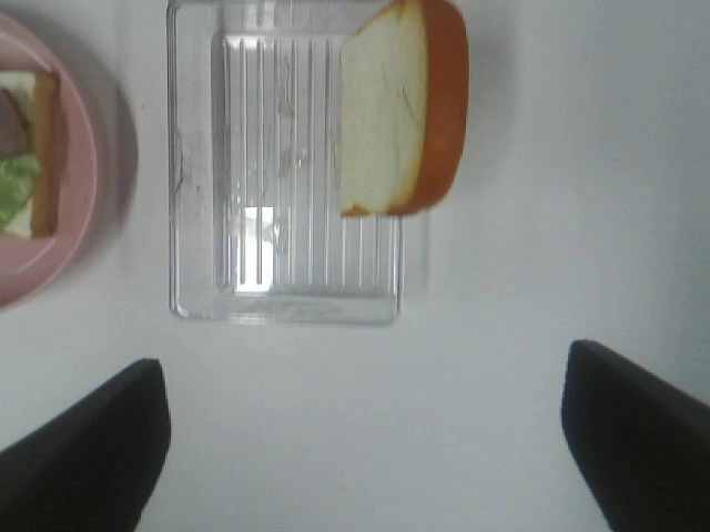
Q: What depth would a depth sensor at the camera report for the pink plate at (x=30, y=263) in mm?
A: approximately 371 millimetres
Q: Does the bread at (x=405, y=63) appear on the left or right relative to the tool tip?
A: right
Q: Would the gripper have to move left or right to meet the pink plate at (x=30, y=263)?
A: left
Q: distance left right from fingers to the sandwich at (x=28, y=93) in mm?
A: 196 millimetres to the left
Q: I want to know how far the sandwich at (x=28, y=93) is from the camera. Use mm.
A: approximately 345 millimetres
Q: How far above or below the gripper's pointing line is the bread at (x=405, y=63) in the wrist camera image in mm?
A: 60 millimetres up
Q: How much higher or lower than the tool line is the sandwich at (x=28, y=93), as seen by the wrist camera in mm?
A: 37 millimetres up
